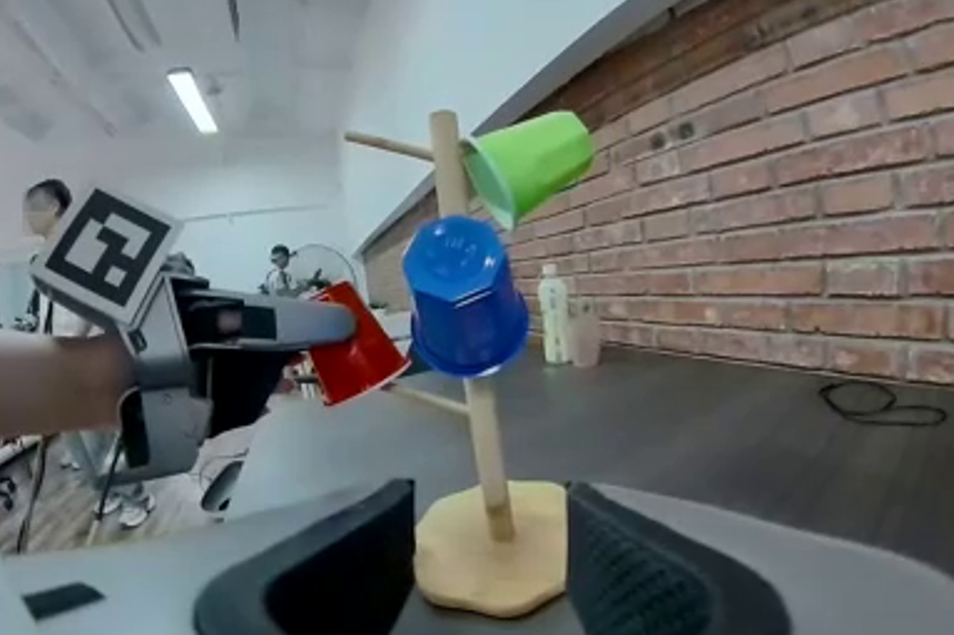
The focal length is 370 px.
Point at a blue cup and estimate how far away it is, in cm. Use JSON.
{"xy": [469, 312], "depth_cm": 17.3}
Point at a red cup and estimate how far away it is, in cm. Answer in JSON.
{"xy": [352, 367], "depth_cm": 24.3}
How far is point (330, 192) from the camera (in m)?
4.650
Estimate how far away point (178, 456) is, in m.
0.167
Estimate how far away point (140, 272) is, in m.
0.151
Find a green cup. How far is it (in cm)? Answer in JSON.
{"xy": [519, 168], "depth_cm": 23.3}
